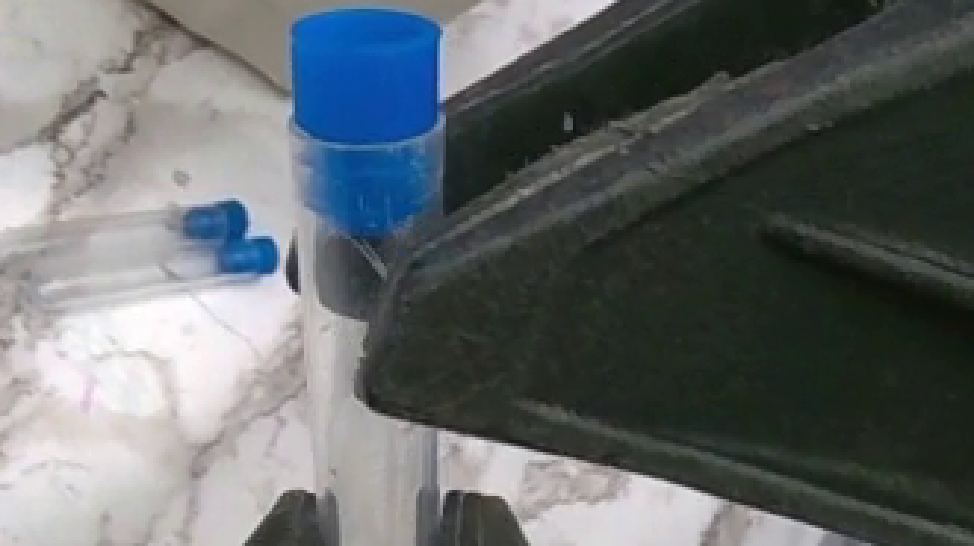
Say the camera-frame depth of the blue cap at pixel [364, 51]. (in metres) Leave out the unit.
0.104
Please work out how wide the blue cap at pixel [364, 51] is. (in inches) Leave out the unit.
0.5
